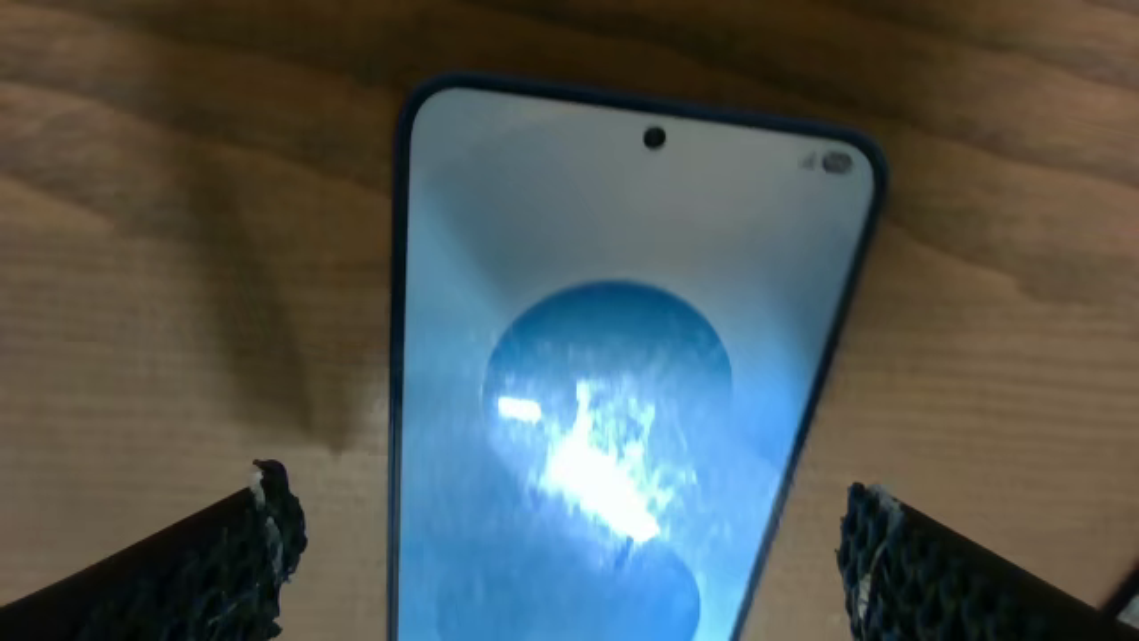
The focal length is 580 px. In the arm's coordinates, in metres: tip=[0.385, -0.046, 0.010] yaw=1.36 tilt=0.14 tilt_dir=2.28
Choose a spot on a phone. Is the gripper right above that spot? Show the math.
Phone: pixel (634, 232)
Spot straight below the gripper: (561, 465)
Offset right in the image ≈ 0.012 m
Offset up in the image ≈ 0.045 m
Image right, in the arm's axes = (cos(yaw), sin(yaw)) = (cos(1.36), sin(1.36)) = (0.209, 0.978)
Image up, in the arm's axes = (-sin(yaw), cos(yaw)) = (-0.978, 0.209)
Move = offset right × image right + offset up × image up = 0.012 × (0.209, 0.978) + 0.045 × (-0.978, 0.209) = (-0.042, 0.021) m
Goal = tip + move = (0.385, -0.046) + (-0.042, 0.021) = (0.343, -0.025) m
Length of the move = √((-0.042)² + 0.021²) = 0.047 m
Lined up (within 0.02 m)? 0.047 ≥ 0.02, so no
